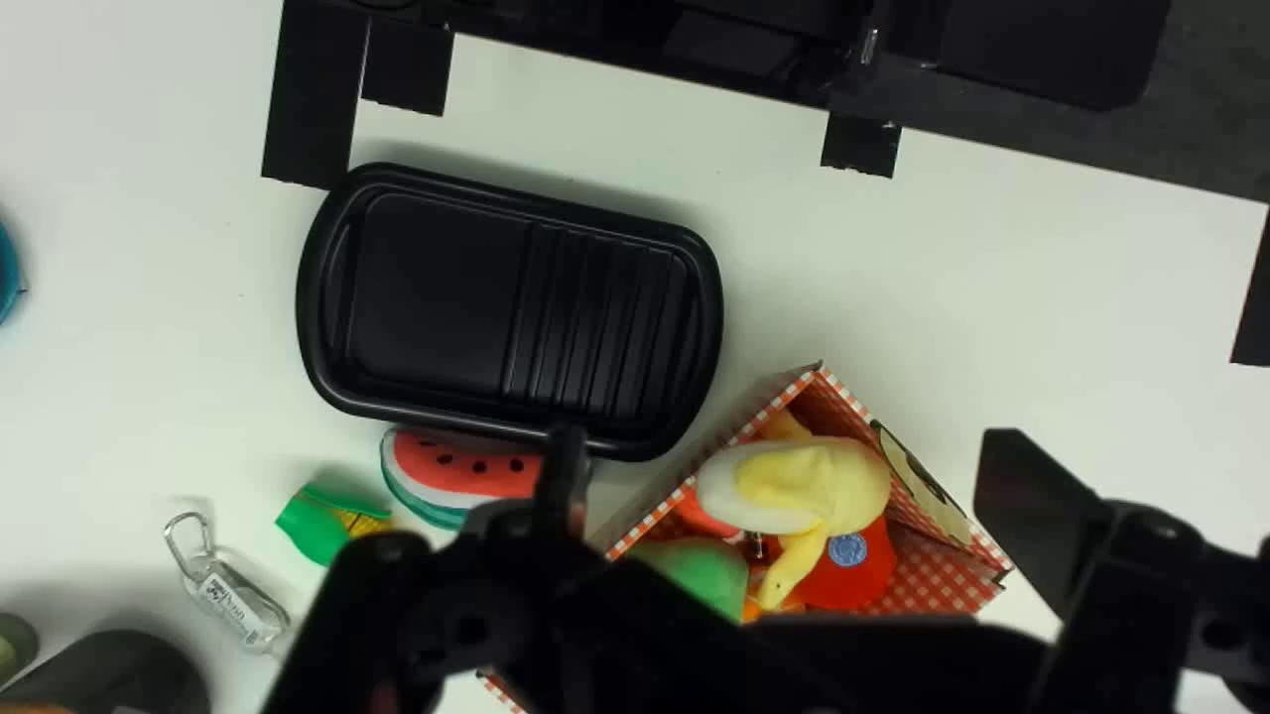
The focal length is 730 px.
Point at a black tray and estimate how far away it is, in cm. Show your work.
Location: (509, 310)
Endpoints: (299, 273), (715, 362)
Size in pixels = √((715 − 299)² + (362 − 273)²) = 425 px
Real size ≈ 25.8 cm
Depth = focal length × real size ÷ size in pixels = 730 × 25.8 ÷ 425 = 44.3 cm
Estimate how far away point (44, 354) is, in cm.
45.2
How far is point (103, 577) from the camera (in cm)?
48.0
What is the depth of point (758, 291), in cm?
48.2
